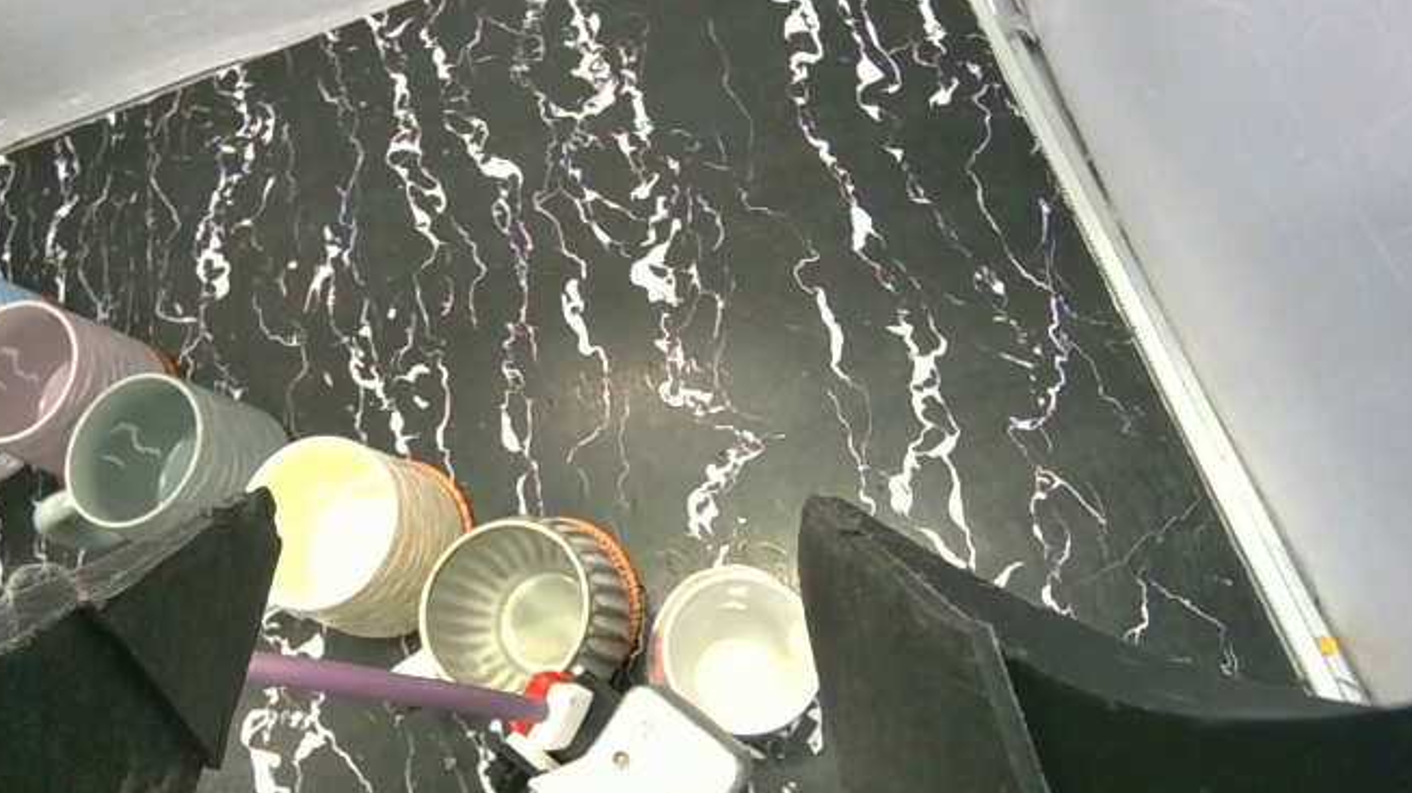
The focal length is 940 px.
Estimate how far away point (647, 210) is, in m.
0.59
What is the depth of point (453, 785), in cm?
50.6
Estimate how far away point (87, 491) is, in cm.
51.9
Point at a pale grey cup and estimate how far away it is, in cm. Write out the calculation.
Pixel: (161, 454)
Edges: (38, 507), (245, 404)
Size in the image = √((245 − 38)² + (507 − 404)²) = 231 px
True size ≈ 12.8 cm
Distance = focal length × true size / size in the image = 940 × 12.8 / 231 = 52.1 cm
